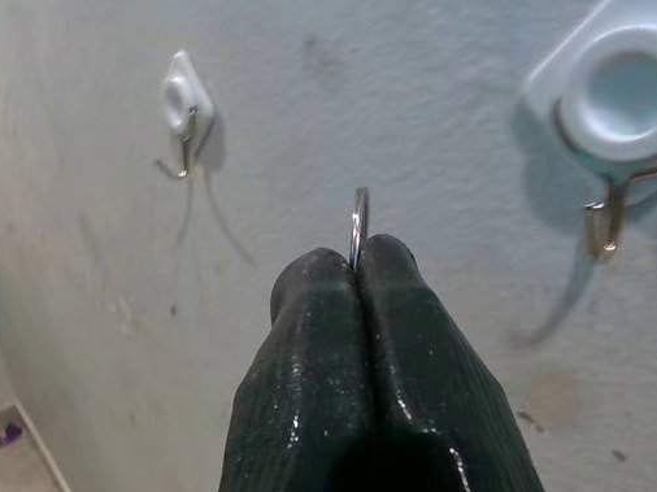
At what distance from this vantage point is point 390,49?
16.5 cm

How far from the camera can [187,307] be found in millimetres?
345

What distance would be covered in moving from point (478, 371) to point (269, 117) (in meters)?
0.177

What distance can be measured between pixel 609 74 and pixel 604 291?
5.4 cm

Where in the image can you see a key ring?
[359,218]

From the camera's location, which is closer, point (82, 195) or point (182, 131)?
point (182, 131)

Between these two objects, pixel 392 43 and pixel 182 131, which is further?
pixel 182 131

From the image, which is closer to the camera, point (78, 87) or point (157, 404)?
point (78, 87)

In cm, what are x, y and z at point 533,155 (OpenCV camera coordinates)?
(5.4, -2.4, 14.0)

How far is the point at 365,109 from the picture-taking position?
180 millimetres

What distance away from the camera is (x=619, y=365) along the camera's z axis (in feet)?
0.459

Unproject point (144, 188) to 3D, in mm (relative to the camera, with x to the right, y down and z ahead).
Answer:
(-120, -38, 343)

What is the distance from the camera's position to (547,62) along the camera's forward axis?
129 millimetres

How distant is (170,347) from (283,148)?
0.231m

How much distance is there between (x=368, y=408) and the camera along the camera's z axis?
0.198ft

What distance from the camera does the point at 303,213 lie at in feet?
0.730

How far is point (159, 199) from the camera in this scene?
33.0cm

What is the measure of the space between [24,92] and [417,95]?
49.0 centimetres
